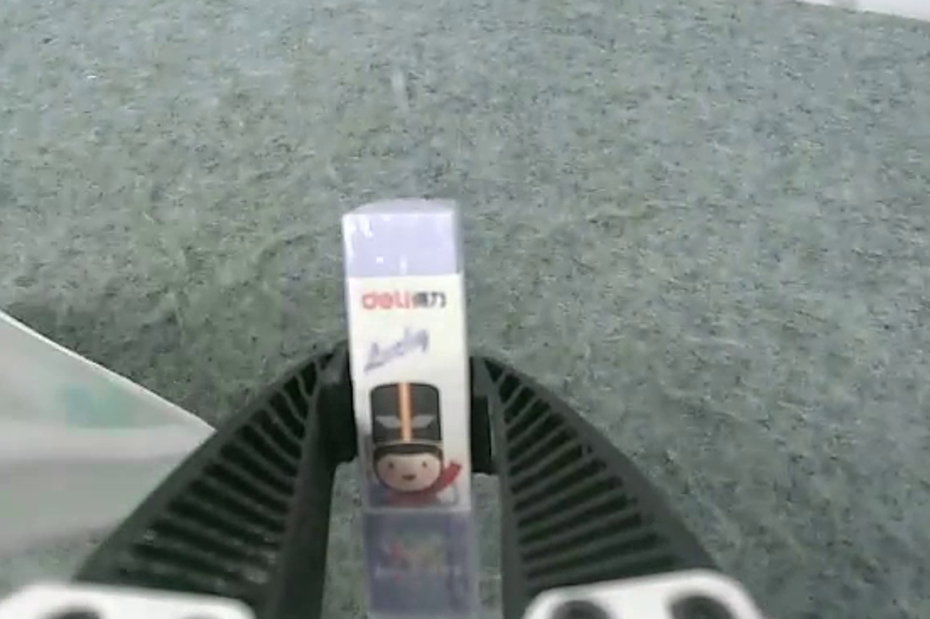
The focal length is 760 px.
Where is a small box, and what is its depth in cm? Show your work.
Position in the image: (405, 375)
Edges: (356, 413), (470, 405)
Apparent span = sqrt((470 - 356)**2 + (413 - 405)**2) = 114 px
Physical span ~ 1.8 cm
Distance = focal length * physical span / apparent span = 760 * 1.8 / 114 = 12.0 cm
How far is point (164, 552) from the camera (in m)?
0.08
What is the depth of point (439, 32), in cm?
40.3
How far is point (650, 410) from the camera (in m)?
0.29
